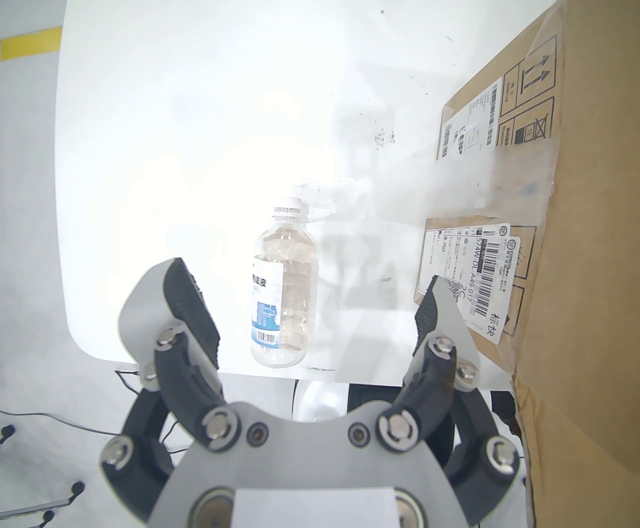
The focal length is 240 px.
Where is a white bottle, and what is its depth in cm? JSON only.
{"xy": [285, 261], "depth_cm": 23.6}
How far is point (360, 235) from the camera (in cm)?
29.3
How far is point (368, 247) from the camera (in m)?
0.295
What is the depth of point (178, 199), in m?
0.289
